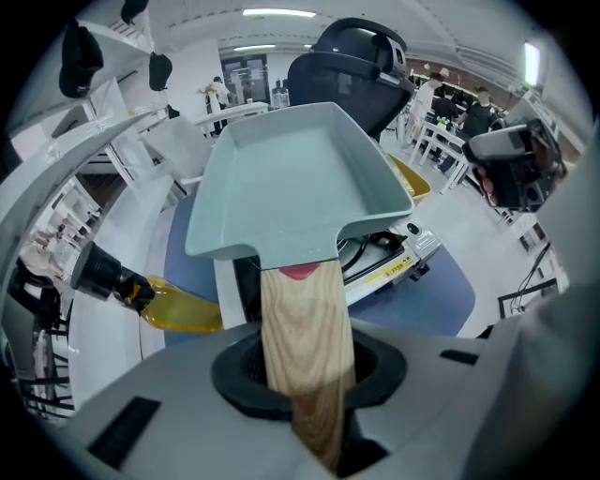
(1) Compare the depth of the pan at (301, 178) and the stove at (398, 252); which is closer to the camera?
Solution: the pan
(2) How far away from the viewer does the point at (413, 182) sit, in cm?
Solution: 20.7 cm
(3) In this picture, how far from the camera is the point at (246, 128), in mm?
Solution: 153 mm
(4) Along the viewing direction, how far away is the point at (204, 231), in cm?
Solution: 11.6 cm
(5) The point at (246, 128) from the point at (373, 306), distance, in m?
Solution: 0.322 m
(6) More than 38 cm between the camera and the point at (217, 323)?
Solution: no
